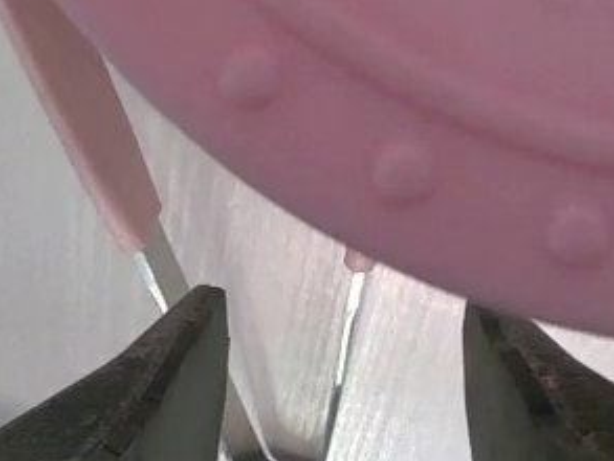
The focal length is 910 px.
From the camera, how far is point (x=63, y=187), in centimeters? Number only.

19.2

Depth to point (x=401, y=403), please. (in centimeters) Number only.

20.4

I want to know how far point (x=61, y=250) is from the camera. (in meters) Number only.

0.201

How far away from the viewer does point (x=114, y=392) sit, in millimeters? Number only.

98

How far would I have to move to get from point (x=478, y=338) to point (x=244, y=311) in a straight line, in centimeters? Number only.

8.3

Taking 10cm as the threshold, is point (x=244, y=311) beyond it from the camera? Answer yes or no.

Yes

